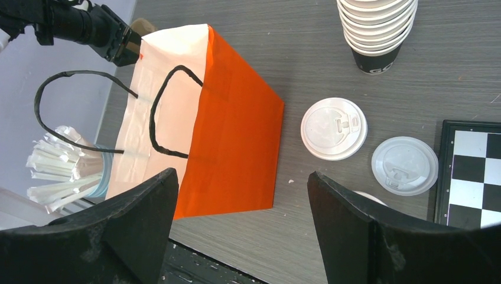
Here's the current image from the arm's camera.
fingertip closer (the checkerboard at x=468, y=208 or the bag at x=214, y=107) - the bag
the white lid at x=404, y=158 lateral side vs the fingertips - right
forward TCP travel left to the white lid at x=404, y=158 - 160 mm
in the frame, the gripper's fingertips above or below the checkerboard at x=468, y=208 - above
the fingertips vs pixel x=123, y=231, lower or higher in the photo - higher
